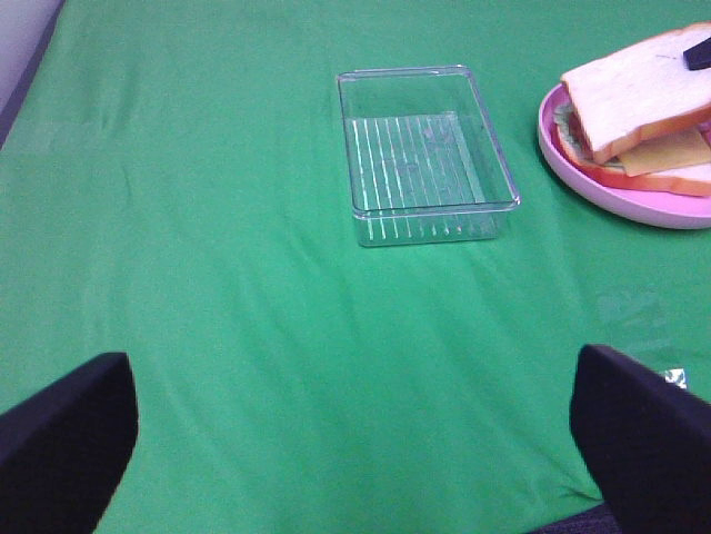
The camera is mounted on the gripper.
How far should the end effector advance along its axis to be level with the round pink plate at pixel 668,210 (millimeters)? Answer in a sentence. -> The fingertips would draw level with the round pink plate at pixel 668,210 after a forward move of 327 mm.
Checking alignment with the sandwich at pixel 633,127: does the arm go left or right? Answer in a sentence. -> For alignment with the sandwich at pixel 633,127, the direction of travel is right.
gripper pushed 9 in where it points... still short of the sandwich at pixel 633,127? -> Yep.
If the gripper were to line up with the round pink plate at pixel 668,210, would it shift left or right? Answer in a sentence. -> To center on the round pink plate at pixel 668,210, the arm must translate right.
